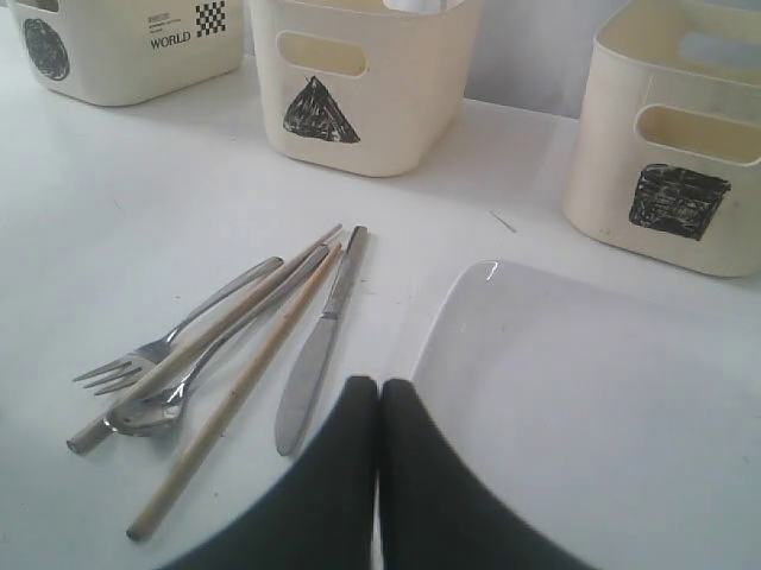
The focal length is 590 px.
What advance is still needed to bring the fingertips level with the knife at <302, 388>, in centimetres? 19.6 centimetres
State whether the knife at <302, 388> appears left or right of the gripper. left
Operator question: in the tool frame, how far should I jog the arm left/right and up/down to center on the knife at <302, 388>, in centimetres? left by 4.3 centimetres and down by 11.9 centimetres
